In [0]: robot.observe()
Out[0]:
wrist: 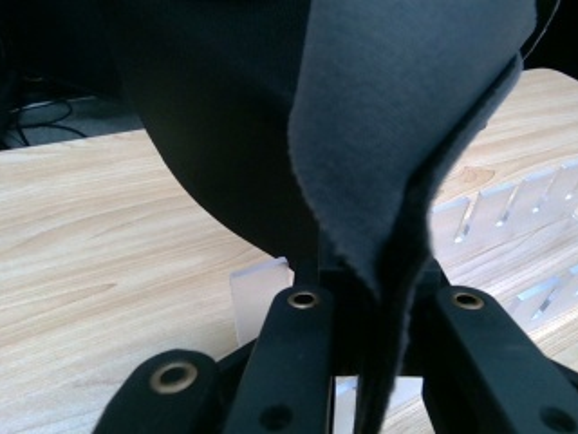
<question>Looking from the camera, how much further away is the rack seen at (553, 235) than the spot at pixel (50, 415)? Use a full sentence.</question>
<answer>In this image, the rack seen at (553, 235) is behind the spot at pixel (50, 415) by roughly 9.7 centimetres.</answer>
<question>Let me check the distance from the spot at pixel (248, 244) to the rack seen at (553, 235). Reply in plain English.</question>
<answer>Straight-line distance, the spot at pixel (248, 244) to the rack seen at (553, 235): 23.9 centimetres.</answer>
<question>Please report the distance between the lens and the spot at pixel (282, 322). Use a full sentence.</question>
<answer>Measured from the camera, the spot at pixel (282, 322) is 6.9 centimetres away.</answer>
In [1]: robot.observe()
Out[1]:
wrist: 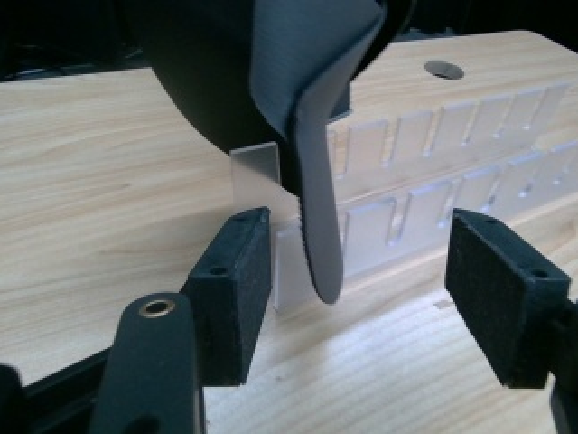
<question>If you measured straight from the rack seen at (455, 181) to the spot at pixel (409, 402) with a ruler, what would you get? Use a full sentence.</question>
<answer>As the crow flies, the rack seen at (455, 181) to the spot at pixel (409, 402) is 12.0 centimetres.</answer>
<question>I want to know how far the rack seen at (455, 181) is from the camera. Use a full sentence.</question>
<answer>Looking through the camera, the rack seen at (455, 181) is about 21.0 centimetres away.</answer>
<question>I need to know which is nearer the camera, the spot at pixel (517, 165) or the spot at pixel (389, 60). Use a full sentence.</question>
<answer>Of the spot at pixel (517, 165) and the spot at pixel (389, 60), the camera is closer to the spot at pixel (517, 165).</answer>
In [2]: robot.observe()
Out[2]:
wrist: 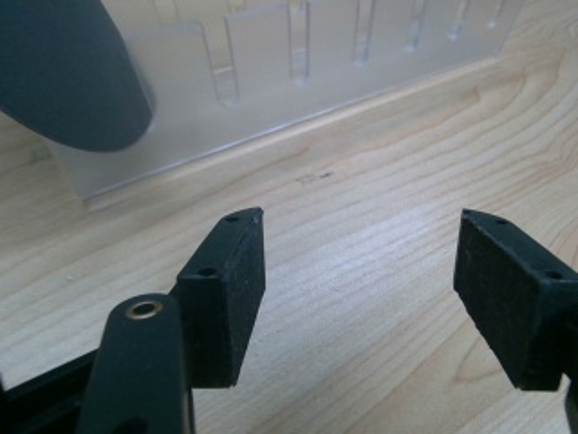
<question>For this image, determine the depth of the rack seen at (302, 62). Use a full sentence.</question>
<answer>The rack seen at (302, 62) has a depth from the camera of 18.8 centimetres.</answer>
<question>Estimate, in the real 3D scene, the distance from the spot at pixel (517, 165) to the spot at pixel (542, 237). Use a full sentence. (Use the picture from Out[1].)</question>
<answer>The spot at pixel (517, 165) and the spot at pixel (542, 237) are 8.1 centimetres apart.</answer>
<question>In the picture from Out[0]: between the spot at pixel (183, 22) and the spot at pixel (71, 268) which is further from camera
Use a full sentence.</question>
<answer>Between the spot at pixel (183, 22) and the spot at pixel (71, 268), the more distant from the lens is the spot at pixel (71, 268).</answer>
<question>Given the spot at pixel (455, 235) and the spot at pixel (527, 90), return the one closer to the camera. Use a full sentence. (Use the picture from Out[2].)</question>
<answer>When the spot at pixel (455, 235) and the spot at pixel (527, 90) are compared by distance to the camera, the closer is the spot at pixel (455, 235).</answer>
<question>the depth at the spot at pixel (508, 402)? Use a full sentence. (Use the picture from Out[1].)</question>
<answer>The spot at pixel (508, 402) lies at roughly 19.2 centimetres from the camera.</answer>
